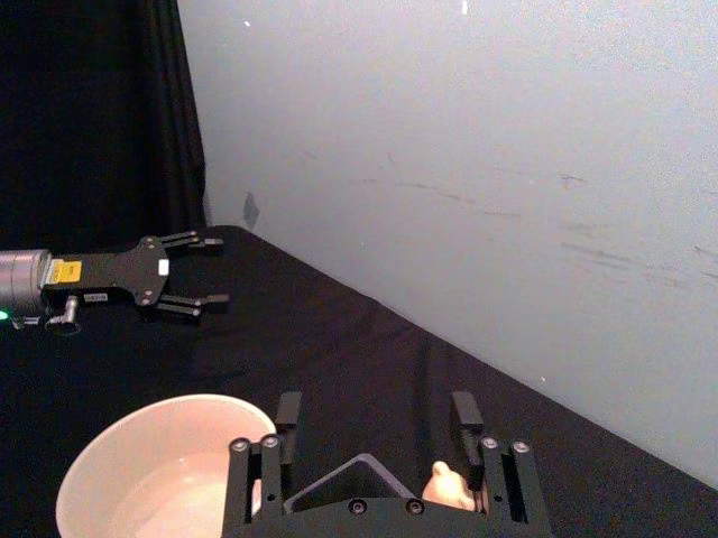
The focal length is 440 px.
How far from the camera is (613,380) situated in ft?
1.309

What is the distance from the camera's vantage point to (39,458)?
14.54 inches

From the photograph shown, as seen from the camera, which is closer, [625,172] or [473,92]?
[625,172]

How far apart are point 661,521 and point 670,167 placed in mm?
261

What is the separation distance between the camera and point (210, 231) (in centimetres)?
90.9

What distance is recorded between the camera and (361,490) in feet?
0.719

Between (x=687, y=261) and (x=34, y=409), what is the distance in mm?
585

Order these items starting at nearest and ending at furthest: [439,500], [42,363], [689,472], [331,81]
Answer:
[439,500]
[689,472]
[42,363]
[331,81]

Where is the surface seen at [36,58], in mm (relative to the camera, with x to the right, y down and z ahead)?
(-575, -378, 786)

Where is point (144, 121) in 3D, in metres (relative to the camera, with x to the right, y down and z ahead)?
(-0.459, -0.319, 0.946)

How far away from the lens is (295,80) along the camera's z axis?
653 mm

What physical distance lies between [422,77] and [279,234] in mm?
428

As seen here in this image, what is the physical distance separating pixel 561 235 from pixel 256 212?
60.8cm

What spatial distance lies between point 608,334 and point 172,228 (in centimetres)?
92.1

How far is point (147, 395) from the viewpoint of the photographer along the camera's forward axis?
44.4cm

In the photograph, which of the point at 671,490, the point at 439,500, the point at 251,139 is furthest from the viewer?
the point at 251,139

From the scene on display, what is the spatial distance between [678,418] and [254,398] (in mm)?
379

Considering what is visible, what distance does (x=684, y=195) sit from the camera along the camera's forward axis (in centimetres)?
32.1

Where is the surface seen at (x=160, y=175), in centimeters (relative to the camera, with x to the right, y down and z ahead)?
(-43.7, -21.0, 98.1)

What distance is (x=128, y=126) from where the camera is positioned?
0.927 m

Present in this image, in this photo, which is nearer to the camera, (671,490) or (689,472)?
(671,490)

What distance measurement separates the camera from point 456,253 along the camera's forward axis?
0.504 meters

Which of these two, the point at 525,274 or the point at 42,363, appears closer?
the point at 525,274
